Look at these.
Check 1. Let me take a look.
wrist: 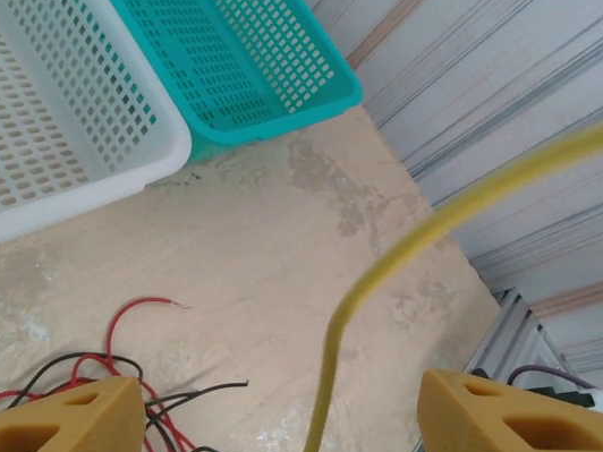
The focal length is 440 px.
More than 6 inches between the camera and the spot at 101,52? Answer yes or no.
Yes.
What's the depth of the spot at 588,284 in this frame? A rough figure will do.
About 27 inches.
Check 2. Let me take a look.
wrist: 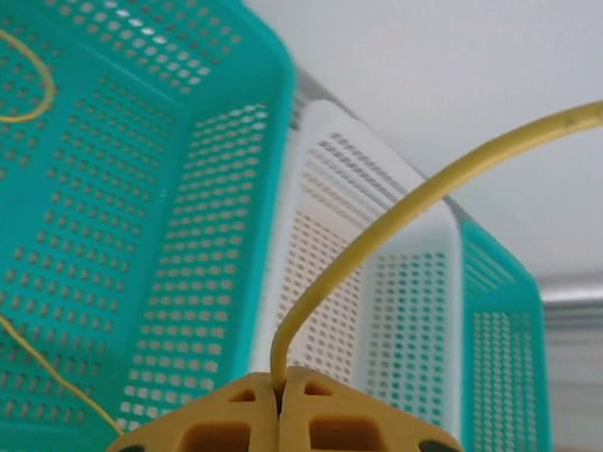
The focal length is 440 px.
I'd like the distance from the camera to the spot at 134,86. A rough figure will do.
About 14 inches.
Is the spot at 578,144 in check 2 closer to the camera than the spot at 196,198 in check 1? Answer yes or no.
No.
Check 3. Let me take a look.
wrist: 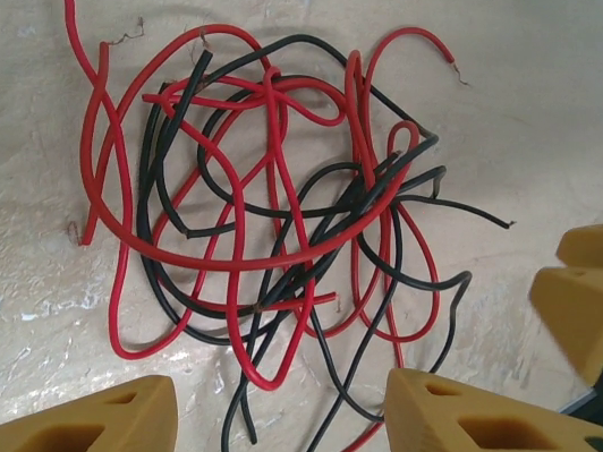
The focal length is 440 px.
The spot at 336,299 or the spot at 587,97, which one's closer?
The spot at 336,299.
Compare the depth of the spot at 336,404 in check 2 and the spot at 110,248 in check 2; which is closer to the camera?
The spot at 336,404 in check 2.
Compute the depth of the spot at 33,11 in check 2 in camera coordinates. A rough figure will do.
About 12 inches.
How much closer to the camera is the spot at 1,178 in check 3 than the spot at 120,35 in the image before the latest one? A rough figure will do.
7 inches.
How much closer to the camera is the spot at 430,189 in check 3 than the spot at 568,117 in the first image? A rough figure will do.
14 inches.
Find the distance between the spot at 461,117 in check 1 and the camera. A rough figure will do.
About 28 inches.
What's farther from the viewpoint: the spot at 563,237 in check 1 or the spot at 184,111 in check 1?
The spot at 563,237 in check 1.
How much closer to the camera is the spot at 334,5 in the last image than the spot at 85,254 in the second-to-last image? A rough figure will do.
4 inches.
